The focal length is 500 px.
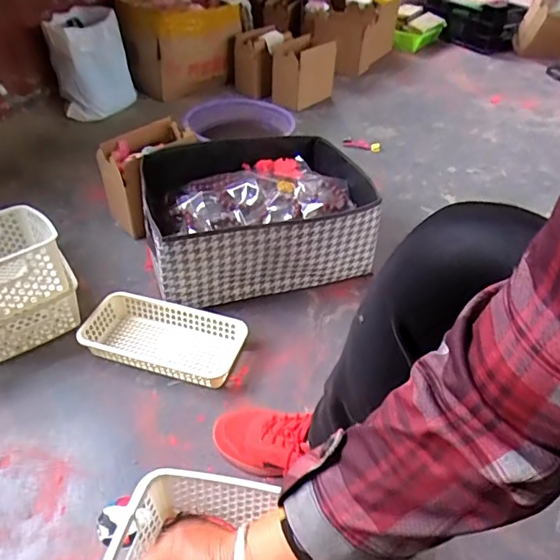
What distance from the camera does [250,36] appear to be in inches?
66.61

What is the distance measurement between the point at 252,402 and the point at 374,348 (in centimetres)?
38.6

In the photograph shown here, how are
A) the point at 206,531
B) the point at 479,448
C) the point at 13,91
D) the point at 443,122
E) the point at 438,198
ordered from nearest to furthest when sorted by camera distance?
1. the point at 479,448
2. the point at 206,531
3. the point at 438,198
4. the point at 443,122
5. the point at 13,91

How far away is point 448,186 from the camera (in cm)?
136.7

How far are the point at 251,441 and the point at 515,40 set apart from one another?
2.225 meters

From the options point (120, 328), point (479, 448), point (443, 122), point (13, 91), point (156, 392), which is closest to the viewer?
point (479, 448)

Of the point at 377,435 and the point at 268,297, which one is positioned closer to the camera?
the point at 377,435

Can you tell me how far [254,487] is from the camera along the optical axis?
1.952 feet

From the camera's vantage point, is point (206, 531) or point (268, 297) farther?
point (268, 297)

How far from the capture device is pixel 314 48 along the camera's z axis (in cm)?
158.9

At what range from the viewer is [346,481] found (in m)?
0.352

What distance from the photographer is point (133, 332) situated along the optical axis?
920 mm

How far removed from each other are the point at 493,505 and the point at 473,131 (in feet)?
4.922

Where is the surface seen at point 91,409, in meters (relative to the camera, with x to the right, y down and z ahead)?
(-0.296, 0.203, 0.789)

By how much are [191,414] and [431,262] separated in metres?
0.522

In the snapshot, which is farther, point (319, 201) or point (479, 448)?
point (319, 201)

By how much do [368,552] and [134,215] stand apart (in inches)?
34.92

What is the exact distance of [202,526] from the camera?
0.426 m

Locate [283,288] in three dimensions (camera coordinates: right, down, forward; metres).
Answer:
(0.006, 0.018, 0.989)

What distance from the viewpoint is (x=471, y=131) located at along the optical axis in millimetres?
1599

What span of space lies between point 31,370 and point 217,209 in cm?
42.8

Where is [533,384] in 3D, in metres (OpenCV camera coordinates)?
(0.130, 0.054, 0.257)

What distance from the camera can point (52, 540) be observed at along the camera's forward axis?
0.635 meters
